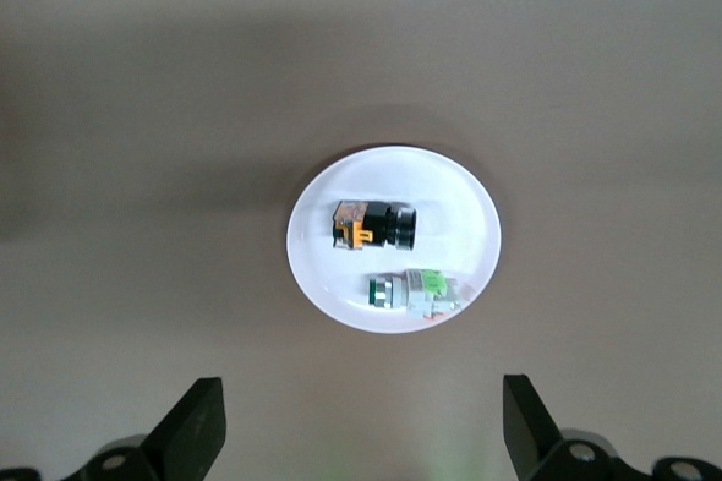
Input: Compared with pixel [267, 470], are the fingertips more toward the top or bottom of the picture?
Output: top
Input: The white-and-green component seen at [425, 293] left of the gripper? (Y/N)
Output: N
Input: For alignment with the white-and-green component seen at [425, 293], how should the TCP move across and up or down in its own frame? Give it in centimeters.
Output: 4.0 centimeters to the right, 3.9 centimeters down
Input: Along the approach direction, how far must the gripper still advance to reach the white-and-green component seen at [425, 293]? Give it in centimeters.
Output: ~24.5 centimeters
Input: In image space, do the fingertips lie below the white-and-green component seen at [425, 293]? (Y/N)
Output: Y
